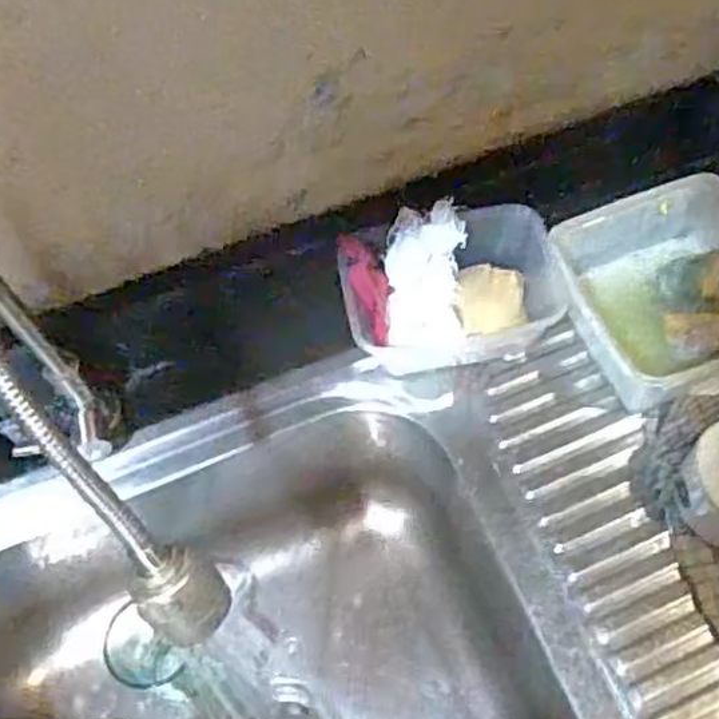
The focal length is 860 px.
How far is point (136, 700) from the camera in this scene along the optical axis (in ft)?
2.722

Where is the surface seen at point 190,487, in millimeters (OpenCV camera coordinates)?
(-166, 126, 873)

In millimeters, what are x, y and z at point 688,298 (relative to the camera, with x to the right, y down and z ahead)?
(288, -53, 731)

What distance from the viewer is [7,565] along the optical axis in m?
0.779

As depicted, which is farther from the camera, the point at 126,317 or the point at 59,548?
the point at 59,548

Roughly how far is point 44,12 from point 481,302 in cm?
38.8

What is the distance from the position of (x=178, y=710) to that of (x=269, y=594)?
12.7cm

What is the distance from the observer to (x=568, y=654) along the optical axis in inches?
24.35

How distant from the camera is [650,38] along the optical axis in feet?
2.309

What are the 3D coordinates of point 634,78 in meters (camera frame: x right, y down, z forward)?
(0.237, -0.243, 0.722)

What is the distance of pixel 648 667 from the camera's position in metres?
0.605

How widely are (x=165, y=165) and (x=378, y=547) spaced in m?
0.429

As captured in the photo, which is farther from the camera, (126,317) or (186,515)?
(186,515)

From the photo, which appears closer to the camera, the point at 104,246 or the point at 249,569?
the point at 104,246

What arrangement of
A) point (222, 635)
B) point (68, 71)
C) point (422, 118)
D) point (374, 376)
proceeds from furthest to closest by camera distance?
point (222, 635)
point (374, 376)
point (422, 118)
point (68, 71)

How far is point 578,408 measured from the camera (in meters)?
0.714

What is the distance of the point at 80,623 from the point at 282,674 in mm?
194

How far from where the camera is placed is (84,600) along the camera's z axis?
2.724ft

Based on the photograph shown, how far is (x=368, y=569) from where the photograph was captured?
2.796 feet

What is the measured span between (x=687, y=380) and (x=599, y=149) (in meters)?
0.241

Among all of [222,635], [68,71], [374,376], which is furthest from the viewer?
[222,635]

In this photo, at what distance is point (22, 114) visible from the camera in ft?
1.855

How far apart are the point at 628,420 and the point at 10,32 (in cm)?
52.0
